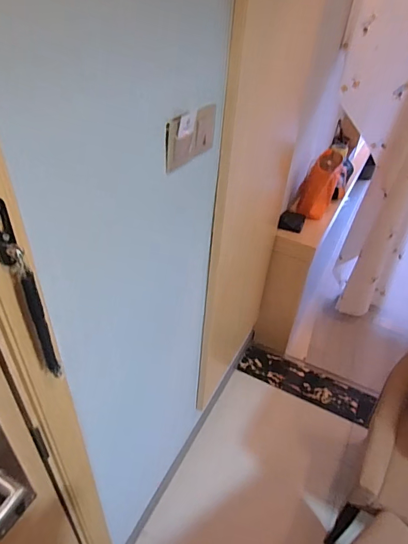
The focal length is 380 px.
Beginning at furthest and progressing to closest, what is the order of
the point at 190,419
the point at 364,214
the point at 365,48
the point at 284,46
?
the point at 364,214, the point at 365,48, the point at 190,419, the point at 284,46

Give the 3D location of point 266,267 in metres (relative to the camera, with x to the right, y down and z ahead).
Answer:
(0.253, -0.018, 1.532)

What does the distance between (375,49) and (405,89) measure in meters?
0.188

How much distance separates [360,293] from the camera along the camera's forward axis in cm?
185.0

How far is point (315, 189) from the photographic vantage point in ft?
4.846

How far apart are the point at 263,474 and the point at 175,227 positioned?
0.980m

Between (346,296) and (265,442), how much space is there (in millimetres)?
852

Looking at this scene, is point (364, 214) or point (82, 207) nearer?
point (82, 207)

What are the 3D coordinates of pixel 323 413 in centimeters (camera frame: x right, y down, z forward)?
(46.9, 55.6, 147.5)

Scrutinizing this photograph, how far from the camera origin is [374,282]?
71.43 inches

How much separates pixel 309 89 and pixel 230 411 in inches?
50.62

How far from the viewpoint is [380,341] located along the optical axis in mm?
1914

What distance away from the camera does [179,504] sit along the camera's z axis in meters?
1.245

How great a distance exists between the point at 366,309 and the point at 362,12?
4.202 feet

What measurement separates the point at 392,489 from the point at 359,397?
1.935ft

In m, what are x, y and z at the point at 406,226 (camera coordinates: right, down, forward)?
(0.915, -0.206, 1.699)

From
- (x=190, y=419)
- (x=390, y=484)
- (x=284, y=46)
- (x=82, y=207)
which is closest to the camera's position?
(x=82, y=207)

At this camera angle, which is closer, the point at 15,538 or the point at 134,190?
the point at 15,538

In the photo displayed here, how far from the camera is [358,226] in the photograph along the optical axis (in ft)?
5.743

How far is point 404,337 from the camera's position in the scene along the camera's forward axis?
1848mm

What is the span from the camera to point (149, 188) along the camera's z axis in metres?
0.825

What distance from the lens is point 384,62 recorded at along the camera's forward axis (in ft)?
4.676
